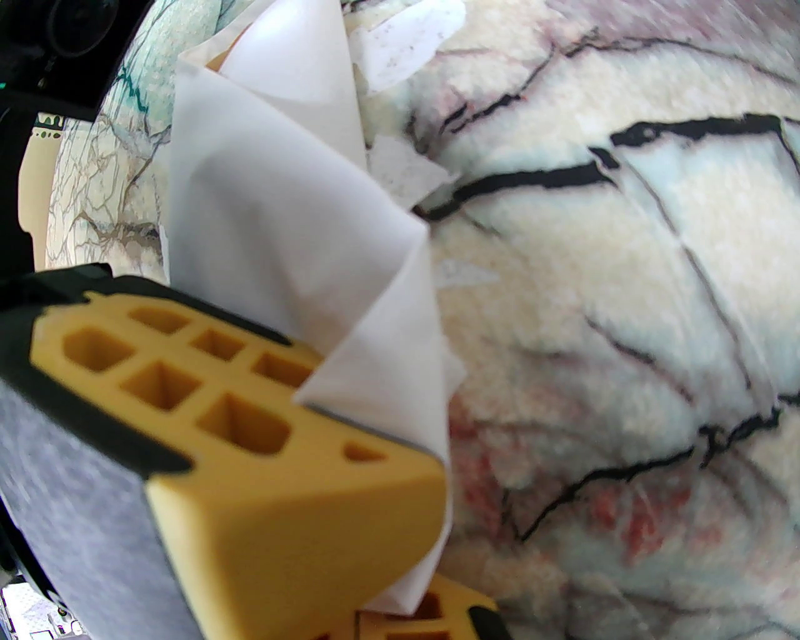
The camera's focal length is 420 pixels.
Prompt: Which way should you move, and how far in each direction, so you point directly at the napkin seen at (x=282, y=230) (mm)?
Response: Left by 18 millimeters and up by 64 millimeters

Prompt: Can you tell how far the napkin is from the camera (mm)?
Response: About 80 millimeters

